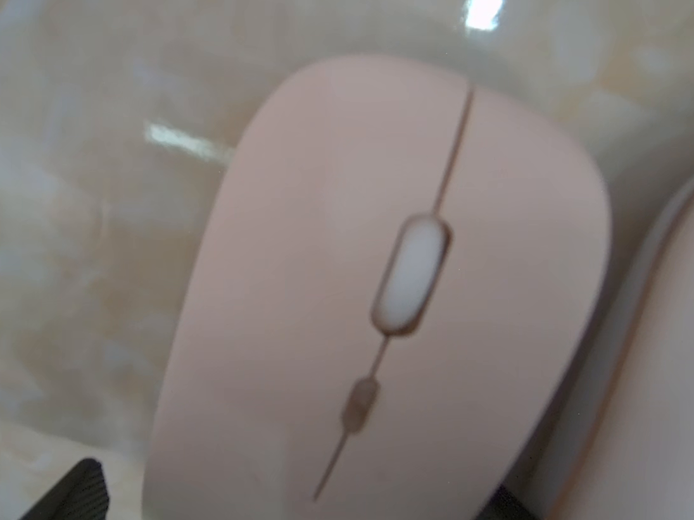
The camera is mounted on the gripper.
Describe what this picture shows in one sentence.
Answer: A pale pink computer mouse lies on a glossy, marble-patterned surface, with another pale, rounded object partly visible on the right.
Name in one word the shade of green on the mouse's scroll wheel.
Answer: White.
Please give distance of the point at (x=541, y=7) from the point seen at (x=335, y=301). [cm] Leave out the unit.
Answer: 5.0
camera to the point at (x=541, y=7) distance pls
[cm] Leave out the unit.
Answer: 6.6
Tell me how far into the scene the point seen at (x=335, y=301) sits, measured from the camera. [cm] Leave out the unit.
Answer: 5.8
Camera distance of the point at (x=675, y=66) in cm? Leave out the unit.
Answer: 7.1
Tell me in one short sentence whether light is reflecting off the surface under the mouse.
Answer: Yes, bright reflections are visible on the surface.
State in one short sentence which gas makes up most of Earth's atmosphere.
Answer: Nitrogen makes up most of Earth's atmosphere.
